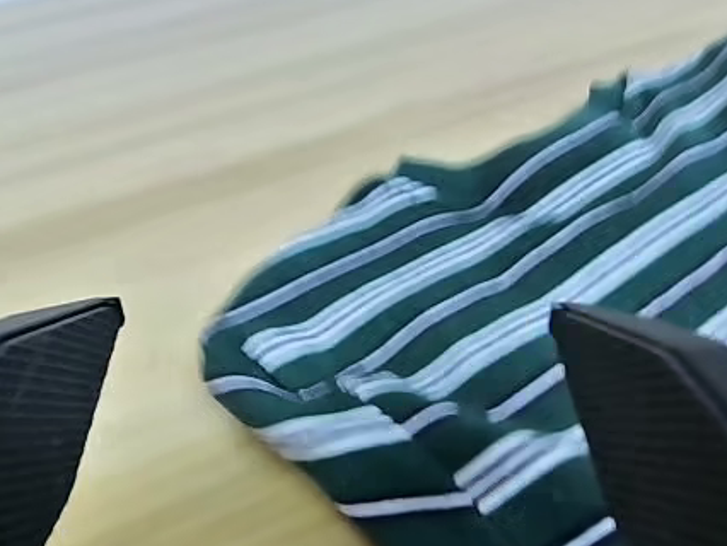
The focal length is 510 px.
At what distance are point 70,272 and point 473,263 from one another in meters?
0.165

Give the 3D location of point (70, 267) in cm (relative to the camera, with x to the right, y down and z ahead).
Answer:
(-12.6, -0.2, 21.2)

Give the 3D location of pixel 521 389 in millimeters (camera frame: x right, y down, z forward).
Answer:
(46, 34, 158)

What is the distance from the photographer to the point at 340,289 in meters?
0.192

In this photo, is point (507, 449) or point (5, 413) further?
point (507, 449)

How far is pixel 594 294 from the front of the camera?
18.4 centimetres

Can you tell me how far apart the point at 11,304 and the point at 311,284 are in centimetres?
12.2

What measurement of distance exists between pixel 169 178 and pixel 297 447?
170mm

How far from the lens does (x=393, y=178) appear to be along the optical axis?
0.241m

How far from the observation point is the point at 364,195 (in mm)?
235

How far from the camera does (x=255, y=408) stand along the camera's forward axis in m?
0.157

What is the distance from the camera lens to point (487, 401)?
15.5 cm

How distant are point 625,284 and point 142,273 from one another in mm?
181

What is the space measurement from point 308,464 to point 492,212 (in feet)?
0.416

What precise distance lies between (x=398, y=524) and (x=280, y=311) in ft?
0.273

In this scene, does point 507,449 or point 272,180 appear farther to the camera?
point 272,180

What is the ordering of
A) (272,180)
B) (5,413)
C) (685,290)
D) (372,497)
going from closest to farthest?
(5,413), (372,497), (685,290), (272,180)

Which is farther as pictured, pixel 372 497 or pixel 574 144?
pixel 574 144

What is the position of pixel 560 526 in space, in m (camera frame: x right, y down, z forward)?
(0.046, 0.060, 0.130)

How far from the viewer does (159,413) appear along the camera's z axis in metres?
0.158

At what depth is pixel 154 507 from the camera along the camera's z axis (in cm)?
13.6

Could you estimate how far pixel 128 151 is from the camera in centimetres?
28.3

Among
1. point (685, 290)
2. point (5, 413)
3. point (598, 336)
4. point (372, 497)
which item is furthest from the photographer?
point (685, 290)
